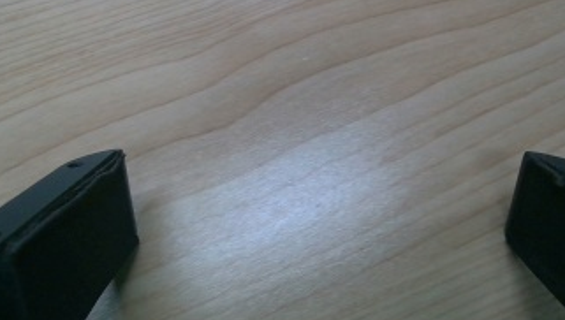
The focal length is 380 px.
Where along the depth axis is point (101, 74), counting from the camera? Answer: 120 millimetres.
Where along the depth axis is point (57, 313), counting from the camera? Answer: 64 millimetres.
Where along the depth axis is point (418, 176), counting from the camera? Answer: 104 millimetres.
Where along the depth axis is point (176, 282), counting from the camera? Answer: 94 millimetres.
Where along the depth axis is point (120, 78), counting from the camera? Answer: 119 millimetres.
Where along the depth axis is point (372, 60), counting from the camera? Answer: 120 millimetres.
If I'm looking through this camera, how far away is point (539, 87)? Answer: 115 millimetres.
